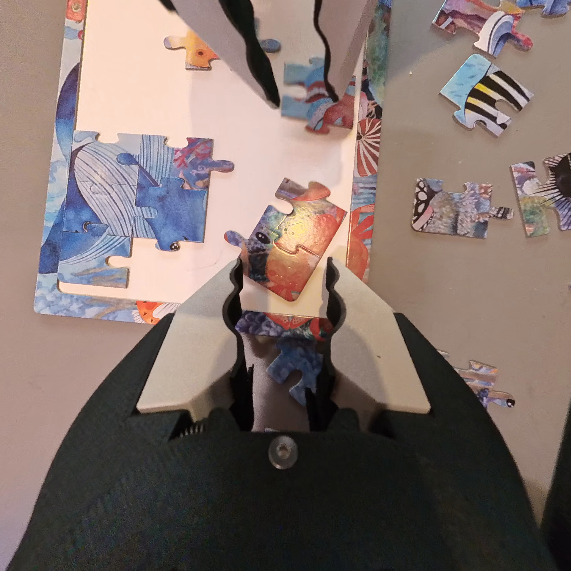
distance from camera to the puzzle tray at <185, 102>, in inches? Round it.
about 6 inches
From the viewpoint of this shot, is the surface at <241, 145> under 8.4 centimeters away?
no
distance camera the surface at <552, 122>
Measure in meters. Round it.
about 0.15 meters
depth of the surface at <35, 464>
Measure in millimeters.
about 157 millimeters
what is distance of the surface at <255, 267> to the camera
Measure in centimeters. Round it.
about 16 centimeters
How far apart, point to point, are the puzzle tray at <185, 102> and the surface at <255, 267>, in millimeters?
about 119 millimeters
